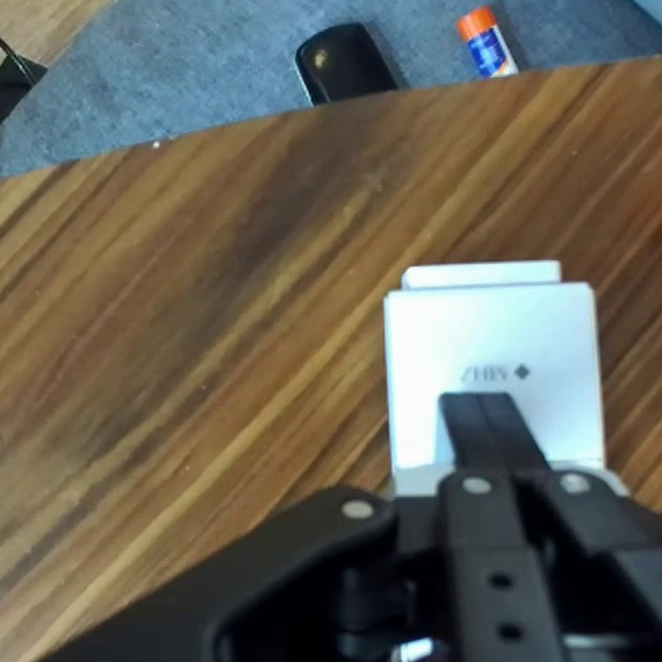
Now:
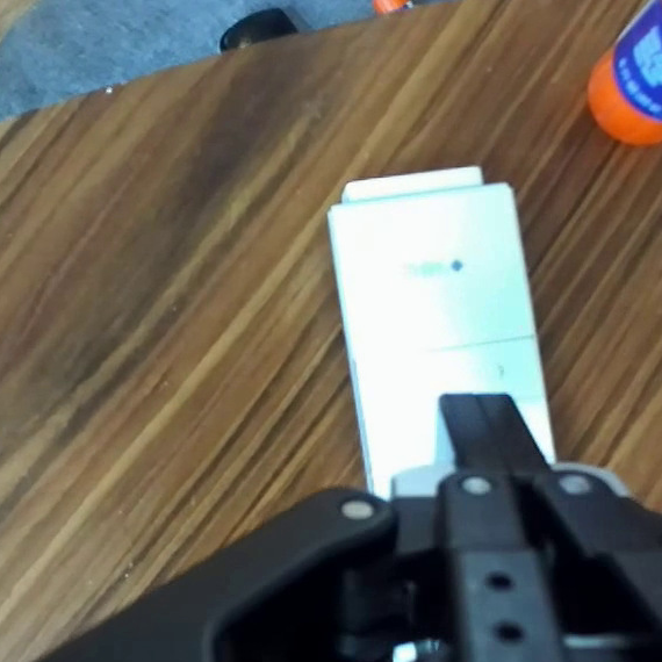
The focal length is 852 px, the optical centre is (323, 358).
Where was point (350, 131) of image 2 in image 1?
[413, 209]
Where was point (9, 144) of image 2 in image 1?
[46, 194]
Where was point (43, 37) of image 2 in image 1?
[120, 34]
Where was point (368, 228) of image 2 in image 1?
[427, 320]
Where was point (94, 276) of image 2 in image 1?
[122, 345]
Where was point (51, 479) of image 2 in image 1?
[55, 560]
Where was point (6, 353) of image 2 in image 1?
[21, 419]
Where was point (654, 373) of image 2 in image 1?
out of view
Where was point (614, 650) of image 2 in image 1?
on the gripper
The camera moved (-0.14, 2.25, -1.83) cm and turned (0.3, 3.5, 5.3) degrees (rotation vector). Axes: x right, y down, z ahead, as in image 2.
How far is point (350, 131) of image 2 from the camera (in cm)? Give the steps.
Same point in image 1: (413, 209)
Lens distortion: small
Without the rotation = (413, 209) rotated by (-0.3, -3.5, -5.3) degrees = (347, 209)
Shift in y = 209 - 131 = 78 px
Pixels from centre = 209 - 358 = -149 px
Depth = (focal length · move down - pixels from centre · move ahead) / shift = (852 · 2.25 - (-149) · (-1.83)) / 78 = (1917 - 272.67) / 78 = 1644.33 / 78 = 21.1 cm
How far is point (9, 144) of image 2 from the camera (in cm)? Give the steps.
Same point in image 1: (46, 194)
Lens distortion: small
Without the rotation = (46, 194) rotated by (-0.3, -3.5, -5.3) degrees = (-27, 224)
Shift in y = 224 - 144 = 80 px
Pixels from centre = 224 - 358 = -134 px
Depth = (focal length · move down - pixels from centre · move ahead) / shift = (852 · 2.25 - (-134) · (-1.83)) / 80 = (1917 - 245.22) / 80 = 1671.78 / 80 = 20.9 cm
